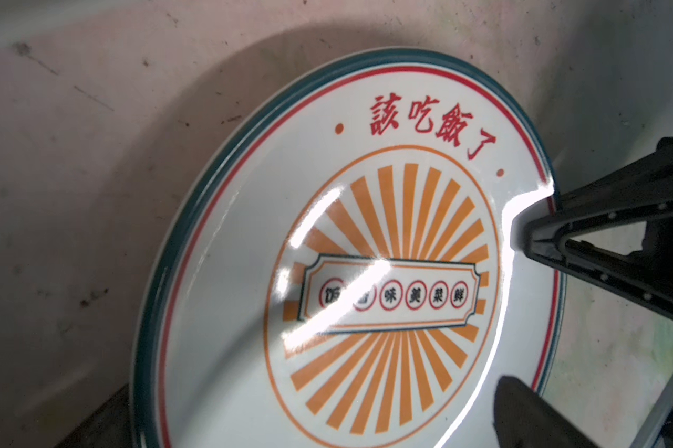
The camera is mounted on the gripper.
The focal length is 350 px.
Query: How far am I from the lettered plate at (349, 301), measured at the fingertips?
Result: Close to 4 centimeters.
